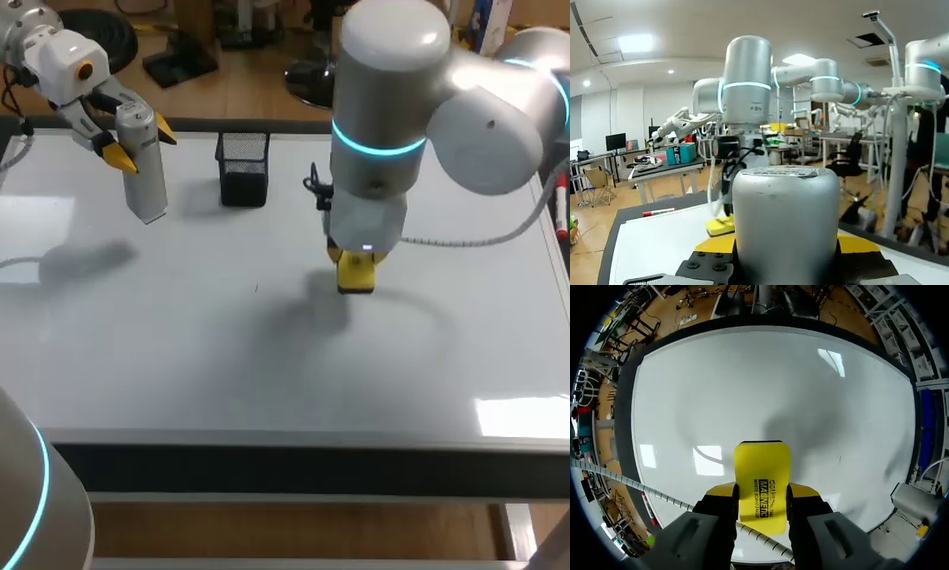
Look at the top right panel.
line length the surface at 857,199 to the surface at 685,18 (metres) ... 3.50
the surface at 841,173 depth estimate (metres) ... 2.07
Euclidean the surface at 823,8–the surface at 819,147 (metres) ... 3.59
the surface at 685,18-to-surface at 819,147 depth gap (metres) ... 2.73
